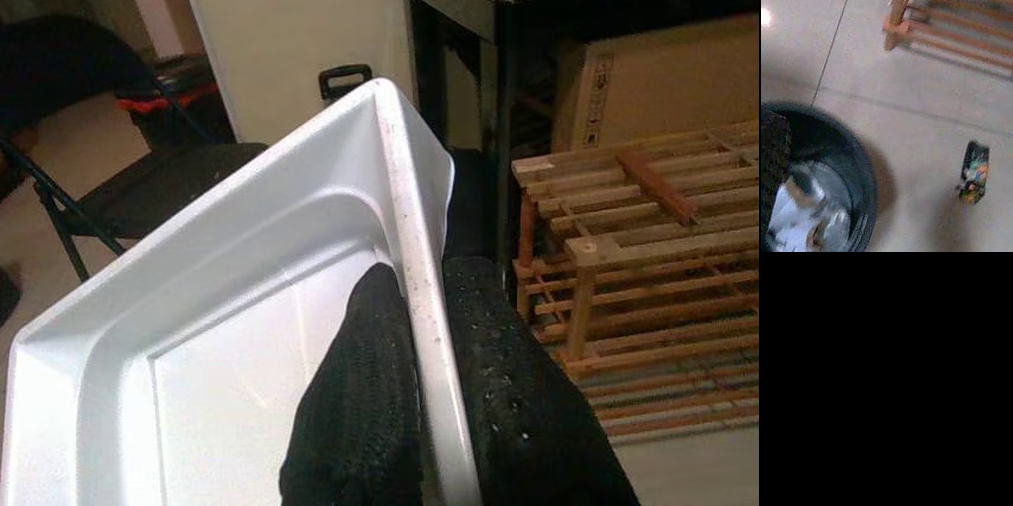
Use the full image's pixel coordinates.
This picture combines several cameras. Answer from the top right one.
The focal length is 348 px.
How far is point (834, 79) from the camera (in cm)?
74.2
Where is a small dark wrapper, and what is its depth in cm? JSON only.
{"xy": [975, 172], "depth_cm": 66.8}
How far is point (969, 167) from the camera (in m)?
0.678
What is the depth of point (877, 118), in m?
0.722
